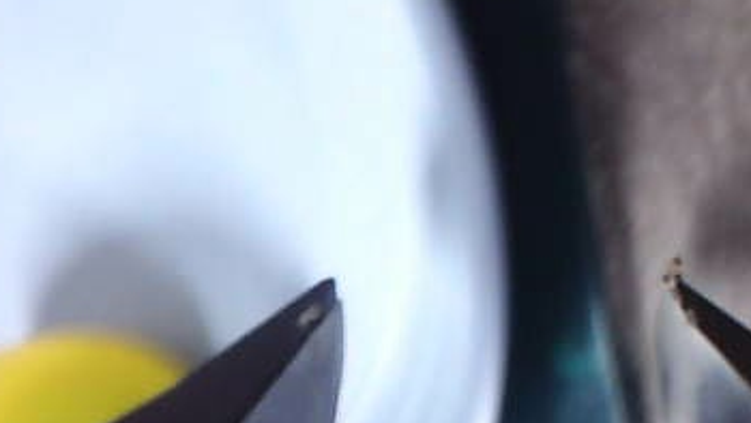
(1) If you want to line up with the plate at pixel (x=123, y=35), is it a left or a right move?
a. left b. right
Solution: a
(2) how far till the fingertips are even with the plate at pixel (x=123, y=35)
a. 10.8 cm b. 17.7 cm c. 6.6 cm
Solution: c
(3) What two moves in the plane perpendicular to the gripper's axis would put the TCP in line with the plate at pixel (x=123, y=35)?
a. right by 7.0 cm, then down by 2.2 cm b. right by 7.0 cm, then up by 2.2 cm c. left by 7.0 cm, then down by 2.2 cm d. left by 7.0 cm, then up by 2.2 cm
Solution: d
